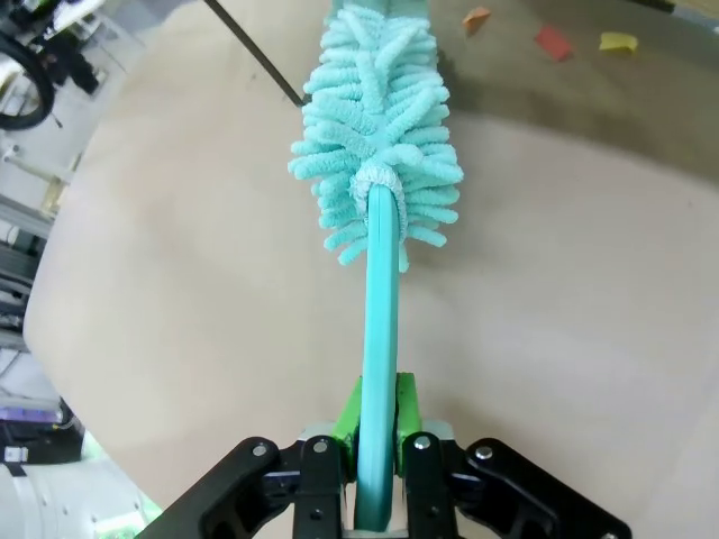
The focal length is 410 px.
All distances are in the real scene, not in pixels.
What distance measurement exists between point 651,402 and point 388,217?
0.20m

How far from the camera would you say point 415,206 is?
167 millimetres

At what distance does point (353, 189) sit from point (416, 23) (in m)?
0.10

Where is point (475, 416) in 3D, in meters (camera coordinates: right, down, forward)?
(0.073, 0.086, 0.235)

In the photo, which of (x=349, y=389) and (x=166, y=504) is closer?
(x=349, y=389)

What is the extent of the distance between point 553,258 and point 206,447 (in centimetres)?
30.1

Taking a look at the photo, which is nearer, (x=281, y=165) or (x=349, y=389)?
(x=349, y=389)

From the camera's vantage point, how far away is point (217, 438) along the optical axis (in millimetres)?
300

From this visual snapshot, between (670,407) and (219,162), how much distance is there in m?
0.42

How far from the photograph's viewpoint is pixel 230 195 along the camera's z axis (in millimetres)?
354

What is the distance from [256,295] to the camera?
31.7 cm

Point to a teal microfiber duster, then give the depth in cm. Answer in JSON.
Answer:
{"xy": [382, 145], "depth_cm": 14.6}

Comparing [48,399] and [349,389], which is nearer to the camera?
[349,389]

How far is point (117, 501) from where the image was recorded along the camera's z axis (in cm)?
43.8

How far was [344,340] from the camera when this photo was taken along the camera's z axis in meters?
0.28

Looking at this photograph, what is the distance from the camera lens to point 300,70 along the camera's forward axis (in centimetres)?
36.5

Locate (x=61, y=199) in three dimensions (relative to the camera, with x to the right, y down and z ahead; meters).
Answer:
(-1.781, -0.474, 1.952)

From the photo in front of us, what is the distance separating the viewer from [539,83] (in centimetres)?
27.0
